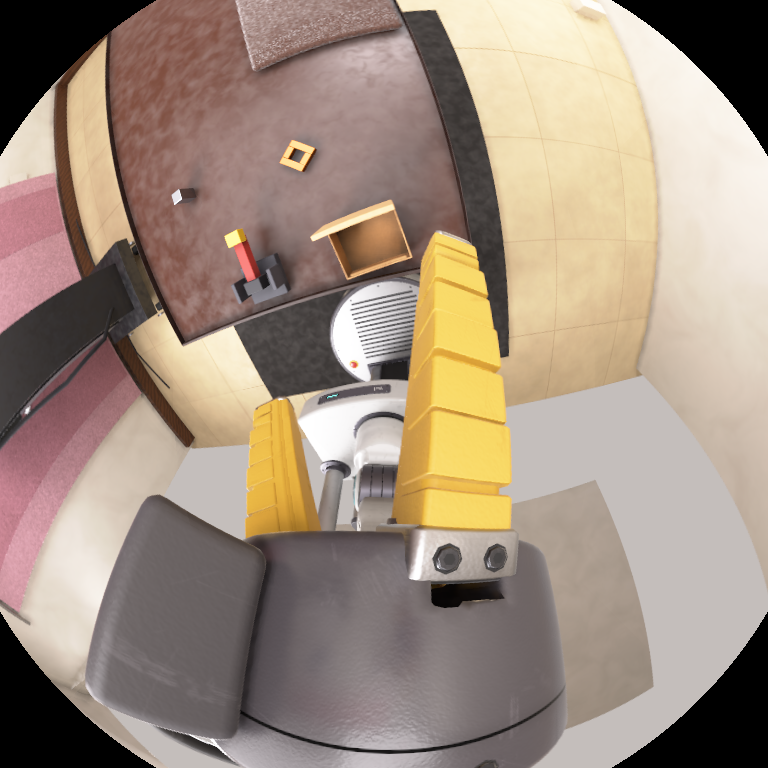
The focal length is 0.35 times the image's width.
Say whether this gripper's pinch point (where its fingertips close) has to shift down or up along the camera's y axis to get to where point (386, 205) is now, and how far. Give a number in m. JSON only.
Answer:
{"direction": "up", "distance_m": 0.271}

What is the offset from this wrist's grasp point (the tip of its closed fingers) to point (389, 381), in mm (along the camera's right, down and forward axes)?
(8, -6, 496)

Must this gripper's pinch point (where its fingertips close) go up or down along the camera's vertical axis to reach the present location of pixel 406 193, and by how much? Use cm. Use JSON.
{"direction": "up", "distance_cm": 39.9}

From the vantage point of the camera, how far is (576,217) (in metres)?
0.967

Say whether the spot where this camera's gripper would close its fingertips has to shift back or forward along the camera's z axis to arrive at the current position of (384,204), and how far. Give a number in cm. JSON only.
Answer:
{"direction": "forward", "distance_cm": 23.0}

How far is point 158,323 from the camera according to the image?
141.1cm

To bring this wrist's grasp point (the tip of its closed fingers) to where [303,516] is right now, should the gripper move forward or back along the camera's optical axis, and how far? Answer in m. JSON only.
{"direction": "back", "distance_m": 0.060}

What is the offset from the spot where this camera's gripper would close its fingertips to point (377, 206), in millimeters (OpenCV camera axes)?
(-15, -295, 240)

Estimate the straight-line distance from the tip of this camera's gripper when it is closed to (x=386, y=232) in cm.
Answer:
49.6

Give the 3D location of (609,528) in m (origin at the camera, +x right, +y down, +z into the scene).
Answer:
(2.449, 1.569, 1.887)

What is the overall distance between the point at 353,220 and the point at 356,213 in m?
0.065

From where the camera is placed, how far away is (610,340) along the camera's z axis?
1371mm

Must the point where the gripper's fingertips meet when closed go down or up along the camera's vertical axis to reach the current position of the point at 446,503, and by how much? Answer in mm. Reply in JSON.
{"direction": "down", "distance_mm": 18}

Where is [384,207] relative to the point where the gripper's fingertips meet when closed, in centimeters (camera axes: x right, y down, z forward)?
(-0.4, -26.5, 20.3)

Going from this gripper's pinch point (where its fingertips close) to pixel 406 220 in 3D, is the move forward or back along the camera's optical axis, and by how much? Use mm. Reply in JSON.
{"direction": "forward", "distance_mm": 361}

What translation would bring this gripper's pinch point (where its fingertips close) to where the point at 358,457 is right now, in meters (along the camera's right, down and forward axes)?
(-0.060, 0.159, 0.425)

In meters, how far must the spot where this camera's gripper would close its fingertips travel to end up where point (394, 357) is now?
1.103

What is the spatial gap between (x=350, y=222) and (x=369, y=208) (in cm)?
7.4

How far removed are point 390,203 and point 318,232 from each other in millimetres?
122

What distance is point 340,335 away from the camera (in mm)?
1177
